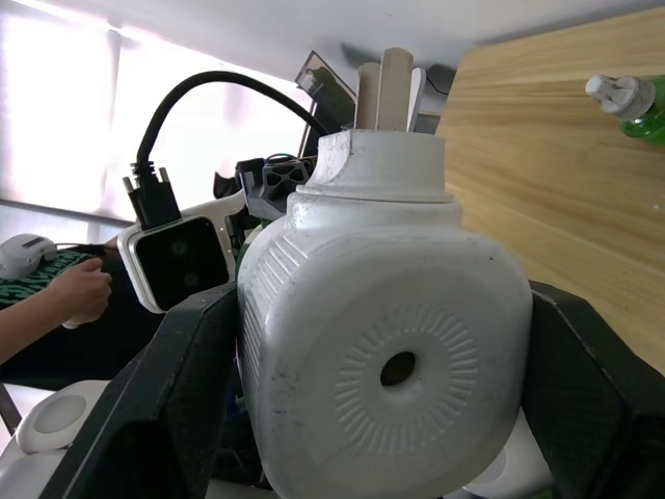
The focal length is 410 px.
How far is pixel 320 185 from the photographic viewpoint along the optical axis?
8.0cm

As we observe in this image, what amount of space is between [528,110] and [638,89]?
222 mm

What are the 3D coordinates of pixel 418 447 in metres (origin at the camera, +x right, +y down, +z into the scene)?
(0.017, 0.041, 0.082)

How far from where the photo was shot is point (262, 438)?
0.245 ft

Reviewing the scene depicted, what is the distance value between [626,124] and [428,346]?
0.272 metres

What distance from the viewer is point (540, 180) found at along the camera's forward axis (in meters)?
0.403

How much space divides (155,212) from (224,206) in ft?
0.110

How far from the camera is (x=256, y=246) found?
0.301 feet

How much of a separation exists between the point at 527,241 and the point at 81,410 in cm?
42.6

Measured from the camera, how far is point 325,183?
0.079m

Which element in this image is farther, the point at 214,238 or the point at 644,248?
the point at 644,248

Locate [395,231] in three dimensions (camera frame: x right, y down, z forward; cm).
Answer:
(1.1, -0.3, 7.4)

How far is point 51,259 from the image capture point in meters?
0.924

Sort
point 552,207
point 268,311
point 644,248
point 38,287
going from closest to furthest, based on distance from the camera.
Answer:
point 268,311 < point 644,248 < point 552,207 < point 38,287

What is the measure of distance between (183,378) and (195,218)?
0.148m

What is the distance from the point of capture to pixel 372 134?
75 millimetres

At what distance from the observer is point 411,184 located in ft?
0.253

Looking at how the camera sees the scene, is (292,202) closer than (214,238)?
Yes

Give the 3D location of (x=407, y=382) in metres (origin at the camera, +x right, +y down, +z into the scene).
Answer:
(0.015, 0.027, 0.080)

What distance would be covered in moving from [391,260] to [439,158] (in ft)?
0.080

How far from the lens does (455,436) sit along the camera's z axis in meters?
0.084

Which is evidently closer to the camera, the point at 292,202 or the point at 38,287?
the point at 292,202

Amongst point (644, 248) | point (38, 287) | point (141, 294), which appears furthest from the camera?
point (38, 287)
